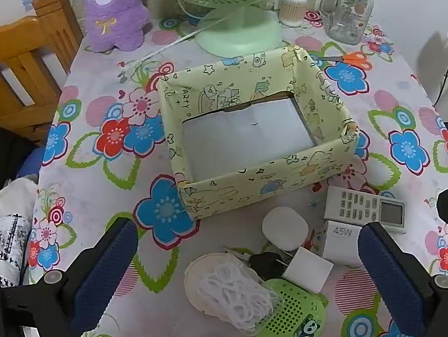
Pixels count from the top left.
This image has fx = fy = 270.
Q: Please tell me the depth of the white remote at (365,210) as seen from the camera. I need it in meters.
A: The white remote at (365,210) sits about 0.313 meters away.
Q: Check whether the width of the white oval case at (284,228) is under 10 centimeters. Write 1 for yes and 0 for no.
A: 1
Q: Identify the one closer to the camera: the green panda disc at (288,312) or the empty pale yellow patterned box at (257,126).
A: The green panda disc is closer.
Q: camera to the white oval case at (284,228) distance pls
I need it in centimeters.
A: I'd estimate 30.5 centimeters.
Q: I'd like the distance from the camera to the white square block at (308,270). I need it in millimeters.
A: 270 millimeters from the camera.
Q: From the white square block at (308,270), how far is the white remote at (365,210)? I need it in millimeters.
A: Roughly 108 millimeters in a straight line.
